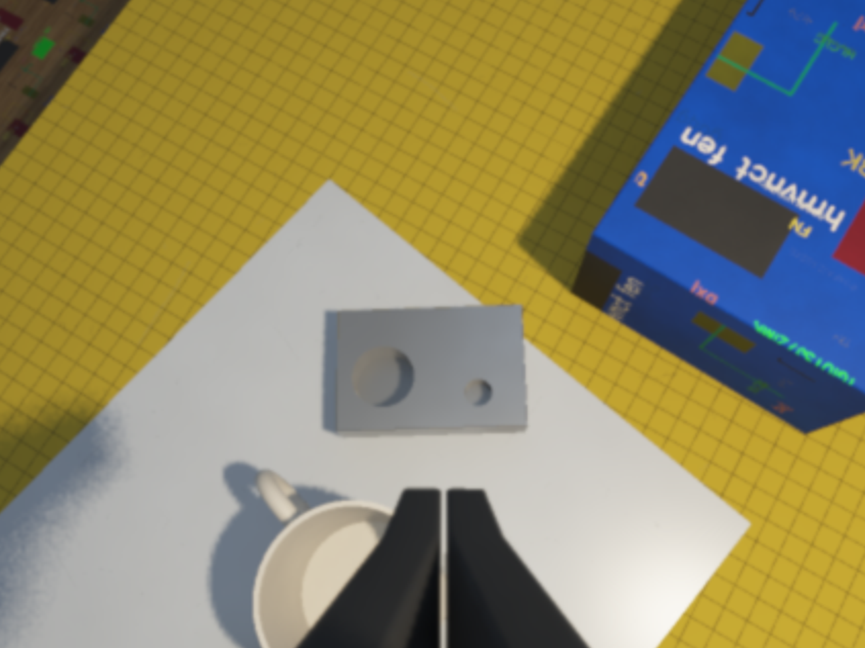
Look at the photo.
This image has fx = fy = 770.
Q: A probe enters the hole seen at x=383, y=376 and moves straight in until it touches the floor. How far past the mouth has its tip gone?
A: approximately 23 millimeters
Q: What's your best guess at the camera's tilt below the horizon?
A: approximately 73°
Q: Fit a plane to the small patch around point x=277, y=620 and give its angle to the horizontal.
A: approximately 88°
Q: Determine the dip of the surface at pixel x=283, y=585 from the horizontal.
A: approximately 86°
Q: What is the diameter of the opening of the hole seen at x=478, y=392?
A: approximately 16 millimeters
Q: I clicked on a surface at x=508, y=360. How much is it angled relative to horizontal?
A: approximately 0°
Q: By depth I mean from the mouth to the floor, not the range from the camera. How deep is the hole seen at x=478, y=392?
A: approximately 14 millimeters
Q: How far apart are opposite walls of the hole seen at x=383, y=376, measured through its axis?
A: approximately 36 millimeters
